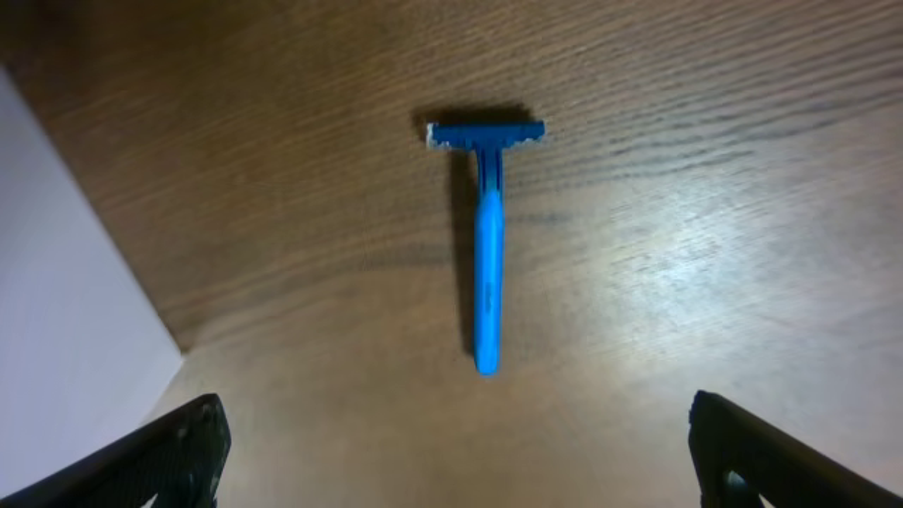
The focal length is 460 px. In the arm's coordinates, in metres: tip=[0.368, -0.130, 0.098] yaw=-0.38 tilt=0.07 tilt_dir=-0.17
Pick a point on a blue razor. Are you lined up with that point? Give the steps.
Blue razor: at (484, 140)
Spot straight below the gripper: (432, 234)
Gap right in the picture ≈ 0.018 m
Gap up in the picture ≈ 0.041 m
Picture right, in the arm's axes = (cos(yaw), sin(yaw)) = (cos(-0.38), sin(-0.38)) = (0.929, -0.371)
Picture up, in the arm's axes = (-sin(yaw), cos(yaw)) = (0.371, 0.929)
Move = gap right · picture right + gap up · picture up = 0.018 · (0.929, -0.371) + 0.041 · (0.371, 0.929) = (0.032, 0.031) m
Goal = tip + move = (0.368, -0.130) + (0.032, 0.031) = (0.400, -0.099) m
Length of the move = √(0.032² + 0.031²) = 0.045 m
Lined up (within 0.02 m)? 0.045 ≥ 0.02, so no
